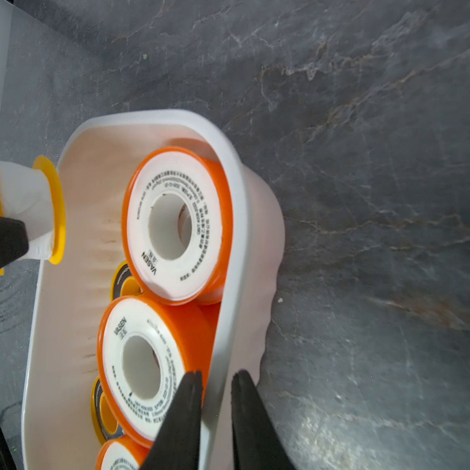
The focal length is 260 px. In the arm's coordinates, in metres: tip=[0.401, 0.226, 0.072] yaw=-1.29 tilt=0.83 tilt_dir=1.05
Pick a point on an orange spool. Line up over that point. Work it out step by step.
Orange spool: pixel (154, 345)
Going straight down, the gripper lands at: (217, 383)
Gap right in the image ≈ -0.047 m
Gap up in the image ≈ 0.002 m
Image right, in the arm's axes = (cos(yaw), sin(yaw)) = (cos(-1.29), sin(-1.29)) = (0.277, -0.961)
Image up, in the arm's axes = (-sin(yaw), cos(yaw)) = (0.961, 0.277)
Move = gap right · image right + gap up · image up = -0.047 · (0.277, -0.961) + 0.002 · (0.961, 0.277) = (-0.011, 0.046) m
Goal = tip + move = (0.401, 0.226) + (-0.011, 0.046) = (0.390, 0.272) m
Length of the move = √((-0.011)² + 0.046²) = 0.047 m
Lined up to begin with (within 0.02 m)? 0.047 ≥ 0.02, so no
